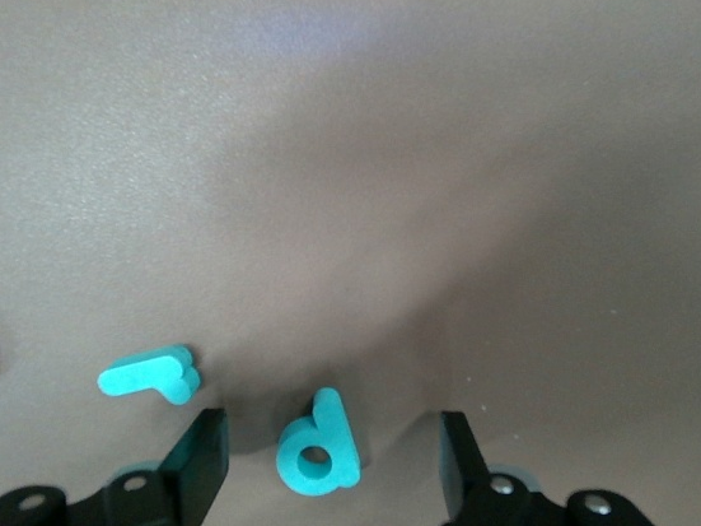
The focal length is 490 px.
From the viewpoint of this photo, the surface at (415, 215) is 142 mm away.
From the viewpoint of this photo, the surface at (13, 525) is 101 mm away.
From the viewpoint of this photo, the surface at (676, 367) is 154 mm away.
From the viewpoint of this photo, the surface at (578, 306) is 149 mm away.
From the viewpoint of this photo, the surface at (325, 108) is 134 mm away.
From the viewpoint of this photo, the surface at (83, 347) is 152 mm away.
